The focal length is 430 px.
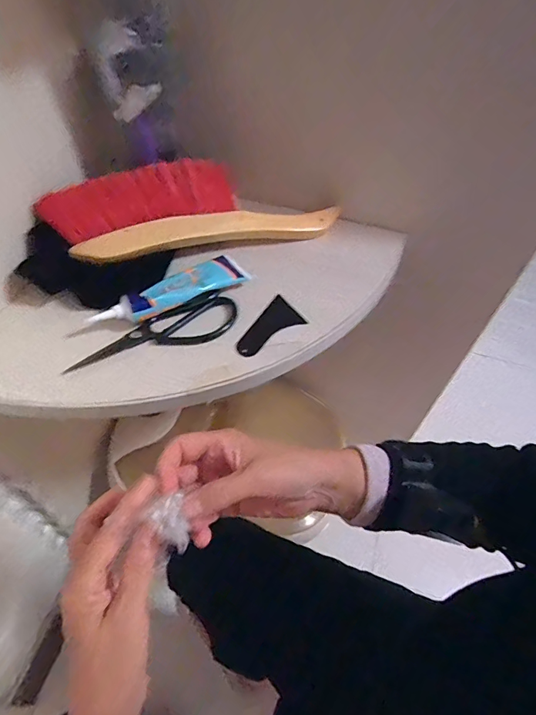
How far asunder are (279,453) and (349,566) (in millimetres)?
361

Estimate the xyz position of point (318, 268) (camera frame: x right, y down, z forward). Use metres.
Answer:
(0.065, -0.114, 0.552)

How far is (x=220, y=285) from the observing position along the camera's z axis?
0.50m

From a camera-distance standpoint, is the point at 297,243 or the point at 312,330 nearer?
the point at 312,330

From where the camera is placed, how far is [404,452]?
14.49 inches

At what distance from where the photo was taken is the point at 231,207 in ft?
1.82

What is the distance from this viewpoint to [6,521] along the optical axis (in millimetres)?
606

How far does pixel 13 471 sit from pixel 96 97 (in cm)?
49.6

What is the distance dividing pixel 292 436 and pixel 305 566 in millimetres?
345

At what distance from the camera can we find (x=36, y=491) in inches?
25.78

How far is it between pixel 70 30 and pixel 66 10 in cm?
1.6

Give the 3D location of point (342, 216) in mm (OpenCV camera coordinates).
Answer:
(105, -200, 610)

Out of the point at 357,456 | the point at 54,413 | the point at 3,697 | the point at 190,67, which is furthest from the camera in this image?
the point at 3,697

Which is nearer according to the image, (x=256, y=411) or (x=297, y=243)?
(x=297, y=243)

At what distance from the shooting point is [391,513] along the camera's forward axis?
0.36 m

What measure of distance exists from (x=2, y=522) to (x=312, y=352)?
50.0cm

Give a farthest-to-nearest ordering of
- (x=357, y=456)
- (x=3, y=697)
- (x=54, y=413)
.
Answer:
1. (x=3, y=697)
2. (x=54, y=413)
3. (x=357, y=456)

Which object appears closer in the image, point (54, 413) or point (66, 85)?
point (54, 413)

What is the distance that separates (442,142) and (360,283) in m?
0.20

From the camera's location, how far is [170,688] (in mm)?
542

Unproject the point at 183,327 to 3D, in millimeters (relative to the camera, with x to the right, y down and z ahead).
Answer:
(-93, -33, 474)

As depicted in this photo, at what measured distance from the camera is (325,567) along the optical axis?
0.60 metres

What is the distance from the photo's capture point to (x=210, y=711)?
0.53 metres
